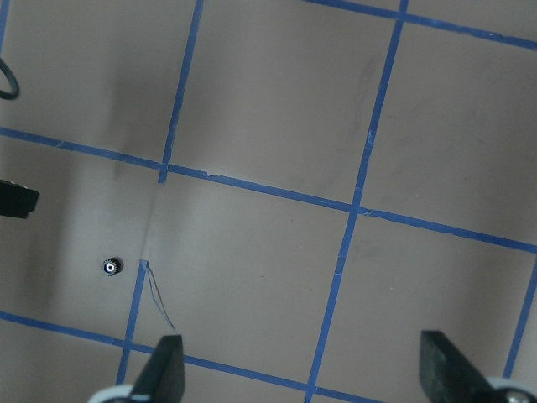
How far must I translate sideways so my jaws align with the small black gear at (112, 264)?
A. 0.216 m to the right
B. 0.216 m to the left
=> B. 0.216 m to the left
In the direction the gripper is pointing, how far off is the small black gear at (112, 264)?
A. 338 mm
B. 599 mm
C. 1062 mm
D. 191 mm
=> A. 338 mm
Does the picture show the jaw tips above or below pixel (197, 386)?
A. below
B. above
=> B. above
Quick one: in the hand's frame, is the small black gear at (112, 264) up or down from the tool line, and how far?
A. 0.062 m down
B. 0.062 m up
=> A. 0.062 m down
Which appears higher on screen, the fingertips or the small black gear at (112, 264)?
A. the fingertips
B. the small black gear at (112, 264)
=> B. the small black gear at (112, 264)
